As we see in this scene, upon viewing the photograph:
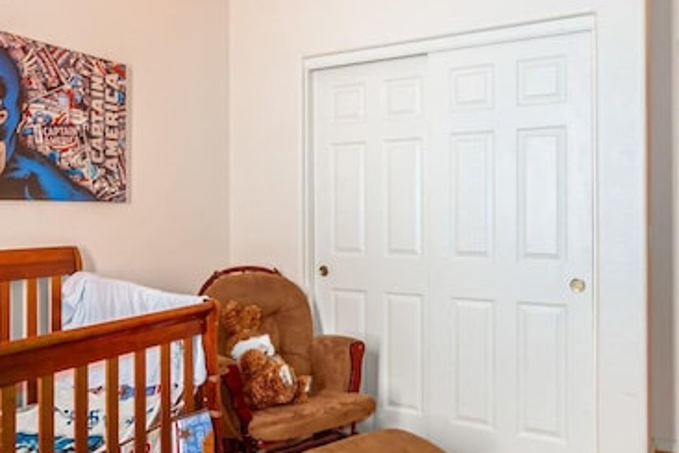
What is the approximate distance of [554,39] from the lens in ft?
7.68

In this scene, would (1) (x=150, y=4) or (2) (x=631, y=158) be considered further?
(1) (x=150, y=4)

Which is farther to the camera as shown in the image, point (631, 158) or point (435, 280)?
point (435, 280)

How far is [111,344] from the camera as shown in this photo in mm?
1677

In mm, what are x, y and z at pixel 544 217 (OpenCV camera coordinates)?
(912, -41, 2390)

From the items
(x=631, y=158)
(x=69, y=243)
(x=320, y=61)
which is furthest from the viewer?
(x=320, y=61)

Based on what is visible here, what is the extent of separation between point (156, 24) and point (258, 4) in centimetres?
61

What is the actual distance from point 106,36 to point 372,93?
126cm

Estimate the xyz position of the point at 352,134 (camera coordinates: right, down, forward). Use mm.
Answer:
(79, -490, 2963)

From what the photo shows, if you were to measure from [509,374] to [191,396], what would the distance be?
1.38 m

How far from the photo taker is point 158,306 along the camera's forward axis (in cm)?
218

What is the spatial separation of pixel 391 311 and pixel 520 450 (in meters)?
0.89

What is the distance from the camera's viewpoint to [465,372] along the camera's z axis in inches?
103

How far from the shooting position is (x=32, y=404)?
223 centimetres

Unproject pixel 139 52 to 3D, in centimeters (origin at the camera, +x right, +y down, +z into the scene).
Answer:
(-95, -84, 282)

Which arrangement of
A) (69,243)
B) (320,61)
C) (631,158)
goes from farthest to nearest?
(320,61), (69,243), (631,158)

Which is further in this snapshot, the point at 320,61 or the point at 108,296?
the point at 320,61

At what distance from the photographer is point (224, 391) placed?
2.35 m

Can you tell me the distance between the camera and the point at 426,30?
265 cm

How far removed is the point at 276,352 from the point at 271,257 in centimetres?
62

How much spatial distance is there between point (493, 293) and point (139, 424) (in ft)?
5.05

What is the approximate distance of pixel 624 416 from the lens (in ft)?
7.04

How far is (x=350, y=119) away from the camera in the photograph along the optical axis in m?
2.97
